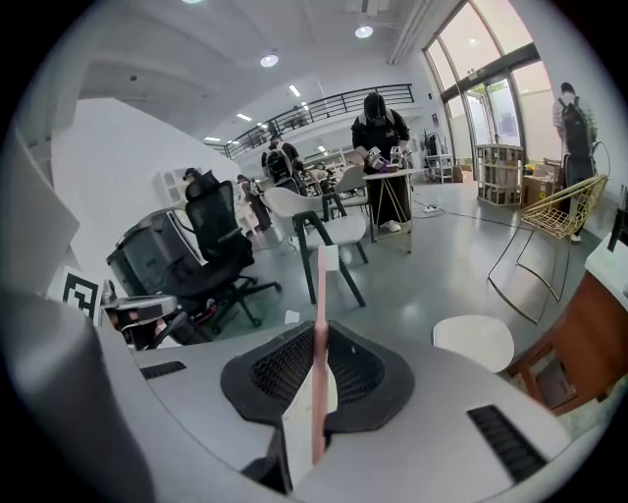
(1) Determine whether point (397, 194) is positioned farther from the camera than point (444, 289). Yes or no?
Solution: yes
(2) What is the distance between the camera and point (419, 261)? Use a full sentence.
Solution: The z-distance from the camera to point (419, 261) is 1.02 m.
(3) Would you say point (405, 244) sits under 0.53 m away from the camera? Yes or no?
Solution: no
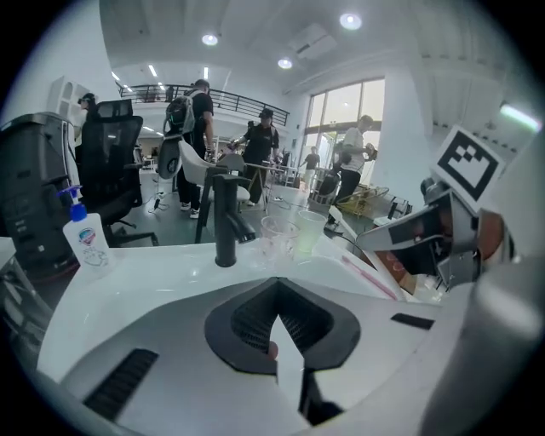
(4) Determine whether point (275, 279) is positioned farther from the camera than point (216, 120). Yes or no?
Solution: no
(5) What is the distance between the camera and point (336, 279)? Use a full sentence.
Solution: The z-distance from the camera to point (336, 279) is 0.26 m.
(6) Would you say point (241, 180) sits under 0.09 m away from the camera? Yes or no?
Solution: no
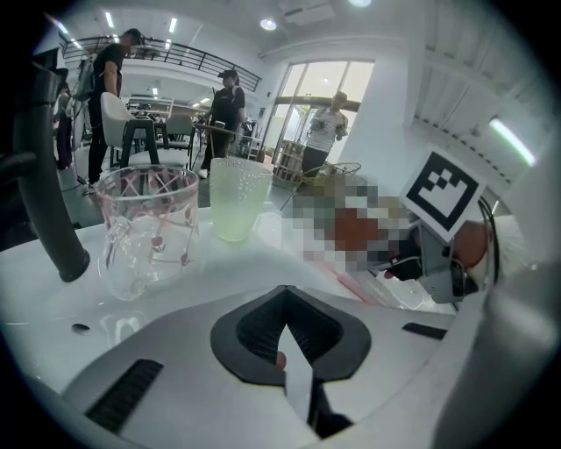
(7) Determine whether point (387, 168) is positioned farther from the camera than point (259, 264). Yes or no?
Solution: yes
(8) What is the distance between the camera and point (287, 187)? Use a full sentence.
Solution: The z-distance from the camera to point (287, 187) is 2.46 m.
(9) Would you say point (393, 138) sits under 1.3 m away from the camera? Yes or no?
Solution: no
